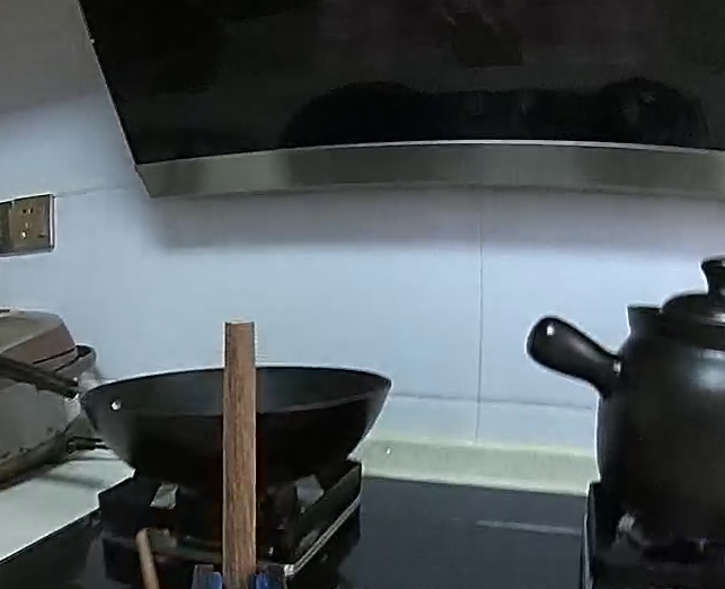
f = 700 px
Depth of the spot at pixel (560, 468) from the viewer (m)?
It's roughly 0.841 m from the lens.

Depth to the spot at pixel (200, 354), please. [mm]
About 1003 mm.

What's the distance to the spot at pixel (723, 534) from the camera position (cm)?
About 49.1 cm.

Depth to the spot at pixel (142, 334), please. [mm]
I'd say 1026 mm.

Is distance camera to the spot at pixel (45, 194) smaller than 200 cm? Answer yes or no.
Yes.

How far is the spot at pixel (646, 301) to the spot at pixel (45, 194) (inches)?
Approximately 36.3 in.

